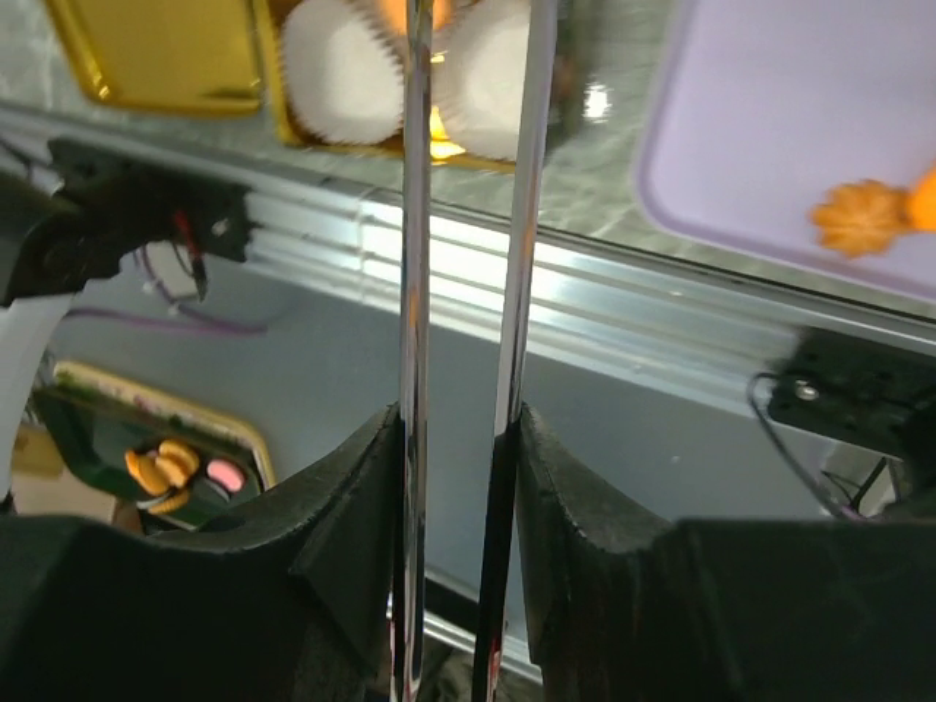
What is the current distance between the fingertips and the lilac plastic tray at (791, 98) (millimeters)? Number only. 254
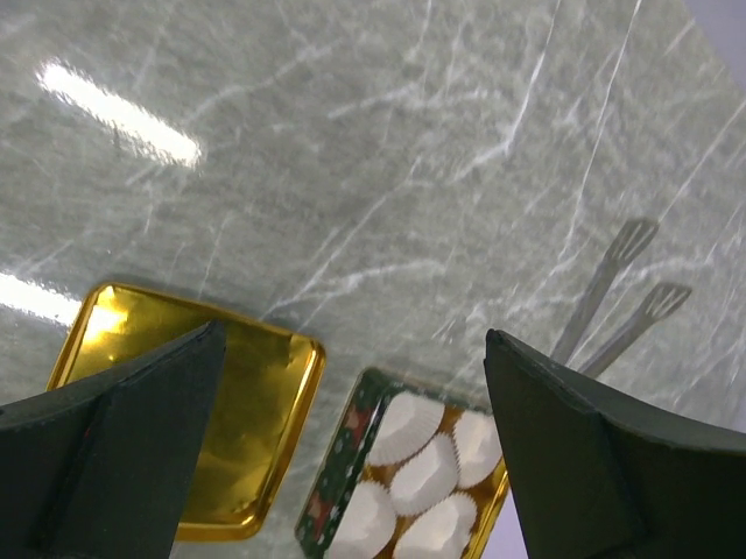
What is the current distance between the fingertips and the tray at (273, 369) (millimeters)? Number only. 227
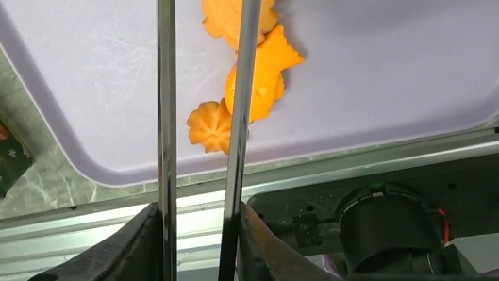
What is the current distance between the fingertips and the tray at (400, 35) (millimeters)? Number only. 165
